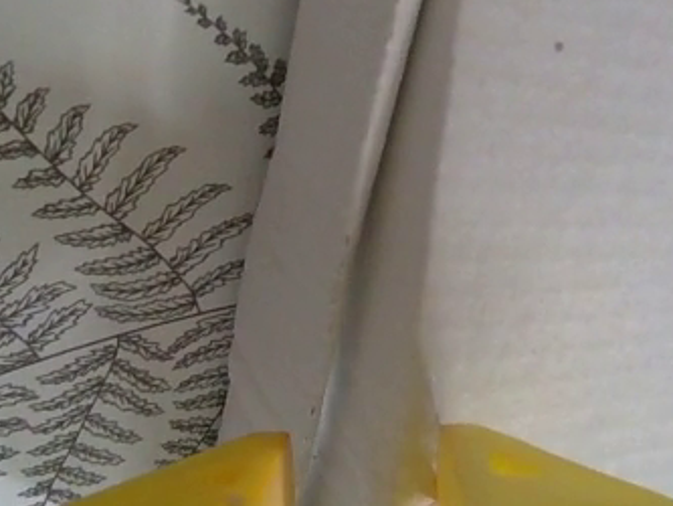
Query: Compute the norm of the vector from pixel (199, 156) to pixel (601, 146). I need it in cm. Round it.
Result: Somewhere around 6 centimeters.
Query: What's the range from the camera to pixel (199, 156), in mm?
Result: I'd estimate 116 millimeters.
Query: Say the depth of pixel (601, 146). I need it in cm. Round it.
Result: About 10 centimeters.
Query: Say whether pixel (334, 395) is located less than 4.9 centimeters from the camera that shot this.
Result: No
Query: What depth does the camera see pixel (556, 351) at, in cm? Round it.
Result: It's roughly 10 centimeters from the lens.
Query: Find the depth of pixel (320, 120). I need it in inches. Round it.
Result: 4 inches from the camera.
